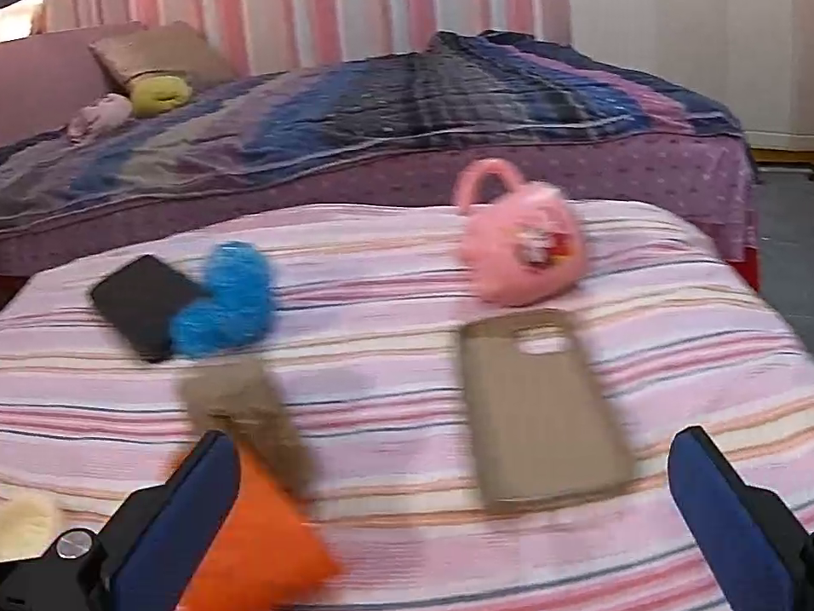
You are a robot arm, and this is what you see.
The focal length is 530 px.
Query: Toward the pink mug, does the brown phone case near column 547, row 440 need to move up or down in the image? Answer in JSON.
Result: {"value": "up"}
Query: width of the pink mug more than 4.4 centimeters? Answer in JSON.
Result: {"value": true}
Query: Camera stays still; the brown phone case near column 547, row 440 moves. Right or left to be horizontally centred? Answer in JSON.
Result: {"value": "left"}
